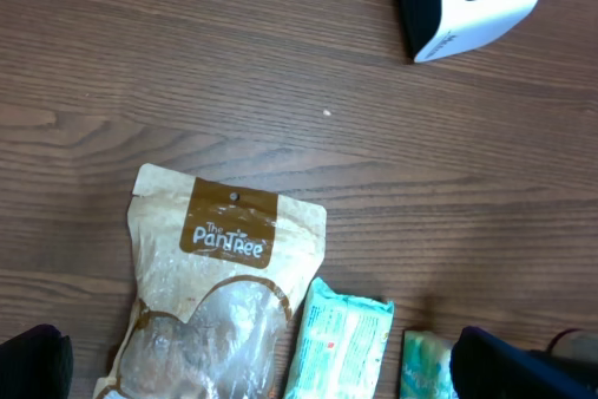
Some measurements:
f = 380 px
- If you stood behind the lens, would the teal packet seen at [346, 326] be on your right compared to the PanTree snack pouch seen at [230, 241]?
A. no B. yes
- B
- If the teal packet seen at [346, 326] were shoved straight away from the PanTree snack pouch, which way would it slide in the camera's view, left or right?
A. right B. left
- A
